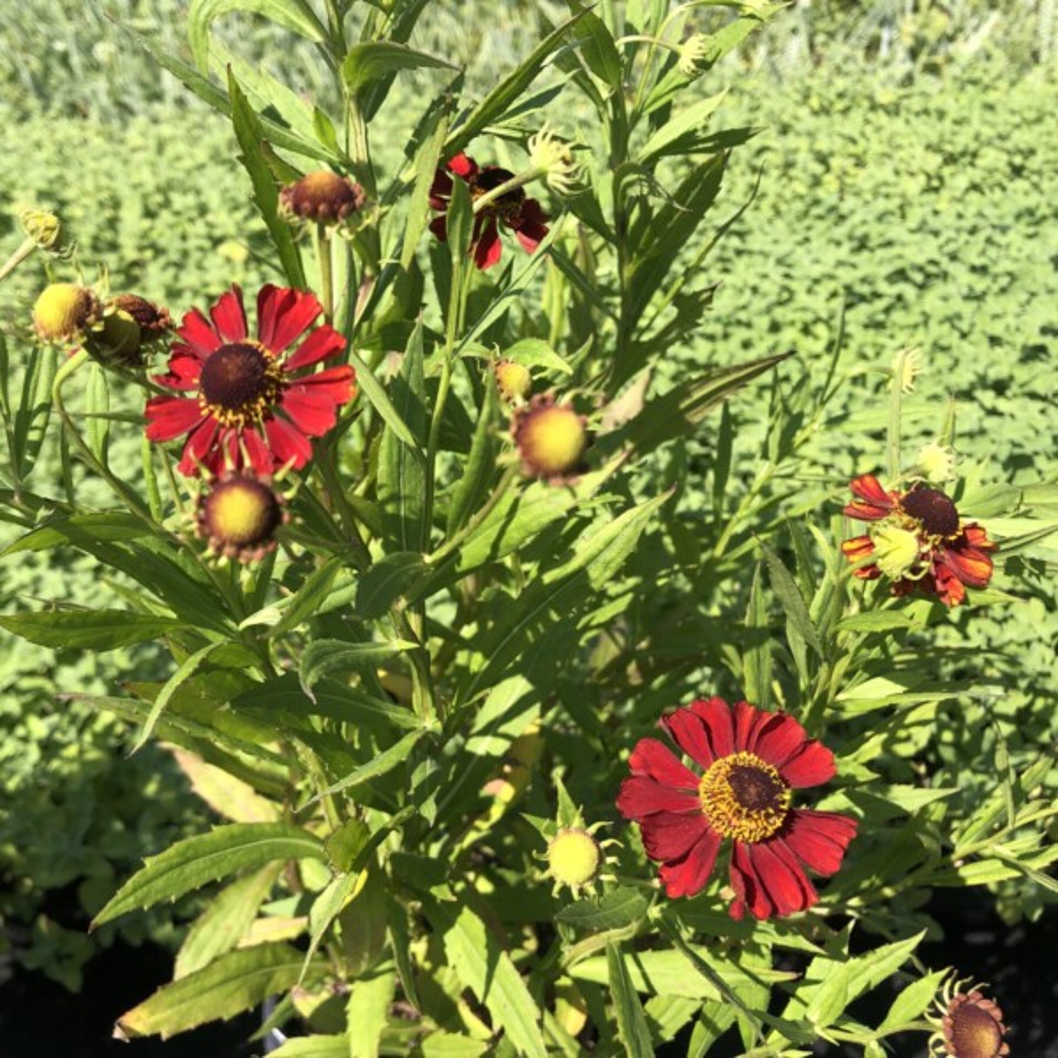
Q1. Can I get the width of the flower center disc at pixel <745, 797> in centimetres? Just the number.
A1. 1.9

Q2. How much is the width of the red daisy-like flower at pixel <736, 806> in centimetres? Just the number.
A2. 5.0

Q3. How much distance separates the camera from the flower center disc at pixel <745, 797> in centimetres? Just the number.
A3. 32.9

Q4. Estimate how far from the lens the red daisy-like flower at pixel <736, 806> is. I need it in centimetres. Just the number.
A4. 33.1

